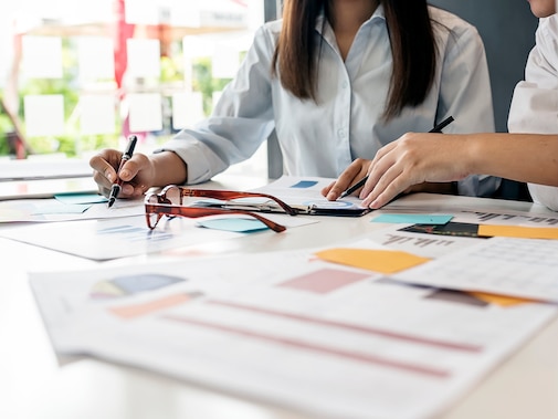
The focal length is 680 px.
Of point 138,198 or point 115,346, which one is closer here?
point 115,346

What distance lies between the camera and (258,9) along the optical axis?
7.36 ft

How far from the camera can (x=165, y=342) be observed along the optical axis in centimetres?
39

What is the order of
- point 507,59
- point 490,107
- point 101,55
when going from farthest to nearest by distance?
1. point 101,55
2. point 507,59
3. point 490,107

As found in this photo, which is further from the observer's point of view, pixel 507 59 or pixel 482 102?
pixel 507 59

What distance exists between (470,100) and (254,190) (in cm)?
54

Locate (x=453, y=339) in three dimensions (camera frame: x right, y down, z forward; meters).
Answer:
(0.10, 0.07, 0.38)

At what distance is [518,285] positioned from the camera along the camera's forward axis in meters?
0.48

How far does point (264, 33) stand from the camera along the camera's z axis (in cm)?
157

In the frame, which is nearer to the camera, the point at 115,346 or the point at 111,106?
the point at 115,346

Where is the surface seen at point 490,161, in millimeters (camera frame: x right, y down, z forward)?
(280, -63, 889)

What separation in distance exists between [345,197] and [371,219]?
0.20 metres

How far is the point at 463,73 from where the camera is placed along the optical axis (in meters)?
1.39

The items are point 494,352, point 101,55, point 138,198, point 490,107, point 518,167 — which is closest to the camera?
point 494,352

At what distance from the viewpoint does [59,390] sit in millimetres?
356

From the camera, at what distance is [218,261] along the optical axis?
59cm

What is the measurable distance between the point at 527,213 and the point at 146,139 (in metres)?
1.40

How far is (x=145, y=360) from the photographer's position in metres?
0.37

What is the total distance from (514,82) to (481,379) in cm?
147

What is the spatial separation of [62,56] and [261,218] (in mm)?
1309

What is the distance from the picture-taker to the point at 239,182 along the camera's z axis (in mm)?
1359

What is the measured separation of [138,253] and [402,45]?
2.92ft

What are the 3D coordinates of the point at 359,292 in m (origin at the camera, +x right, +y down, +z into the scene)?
(0.06, 0.06, 0.48)
